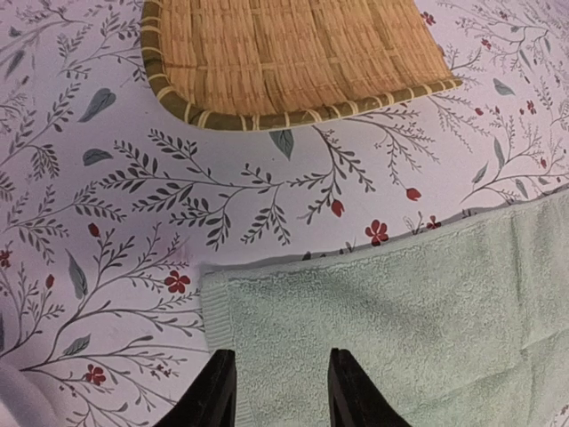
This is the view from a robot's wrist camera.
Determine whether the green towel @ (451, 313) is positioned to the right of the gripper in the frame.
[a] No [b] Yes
b
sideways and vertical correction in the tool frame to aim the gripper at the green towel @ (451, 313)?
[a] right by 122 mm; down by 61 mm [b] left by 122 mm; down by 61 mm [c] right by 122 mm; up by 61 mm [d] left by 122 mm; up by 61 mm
a
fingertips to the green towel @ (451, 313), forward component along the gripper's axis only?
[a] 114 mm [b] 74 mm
b
